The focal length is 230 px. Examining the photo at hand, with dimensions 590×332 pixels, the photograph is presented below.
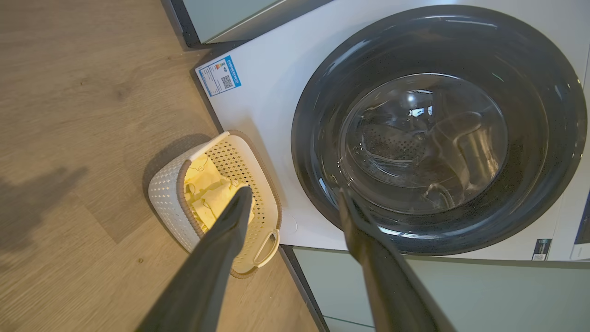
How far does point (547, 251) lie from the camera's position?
0.419 metres

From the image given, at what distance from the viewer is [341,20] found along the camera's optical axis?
381 millimetres

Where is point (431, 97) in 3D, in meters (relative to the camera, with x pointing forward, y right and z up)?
(0.395, 0.239, 0.114)

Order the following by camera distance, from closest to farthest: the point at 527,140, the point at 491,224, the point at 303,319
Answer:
the point at 527,140 < the point at 491,224 < the point at 303,319

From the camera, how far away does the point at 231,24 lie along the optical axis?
0.464 m

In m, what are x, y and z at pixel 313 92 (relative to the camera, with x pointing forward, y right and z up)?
(0.434, 0.034, 0.133)

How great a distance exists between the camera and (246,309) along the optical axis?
2.157ft

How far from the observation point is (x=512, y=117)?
354 mm

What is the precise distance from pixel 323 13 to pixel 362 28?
0.079 metres

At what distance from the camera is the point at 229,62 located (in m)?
0.513

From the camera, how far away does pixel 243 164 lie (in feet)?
1.872

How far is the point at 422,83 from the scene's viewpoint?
0.389m

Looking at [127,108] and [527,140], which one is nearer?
[527,140]

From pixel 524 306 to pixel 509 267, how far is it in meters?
0.149

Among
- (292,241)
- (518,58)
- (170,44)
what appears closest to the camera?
(518,58)

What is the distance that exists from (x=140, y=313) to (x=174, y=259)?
11.1 cm

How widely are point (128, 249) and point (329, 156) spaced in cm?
44.1

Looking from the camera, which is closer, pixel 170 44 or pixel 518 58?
pixel 518 58

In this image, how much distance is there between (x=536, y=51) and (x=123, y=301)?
30.46 inches

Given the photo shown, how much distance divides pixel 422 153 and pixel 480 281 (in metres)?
0.360

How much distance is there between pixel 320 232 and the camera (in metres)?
0.669

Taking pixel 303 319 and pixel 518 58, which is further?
pixel 303 319

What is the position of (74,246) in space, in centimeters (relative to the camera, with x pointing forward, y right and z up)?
(35.3, -36.6, -13.8)
